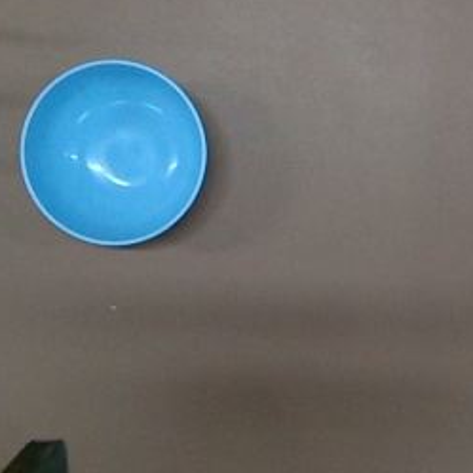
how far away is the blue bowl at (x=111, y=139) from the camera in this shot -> roughly 22.4 in
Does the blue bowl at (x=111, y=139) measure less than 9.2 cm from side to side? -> no
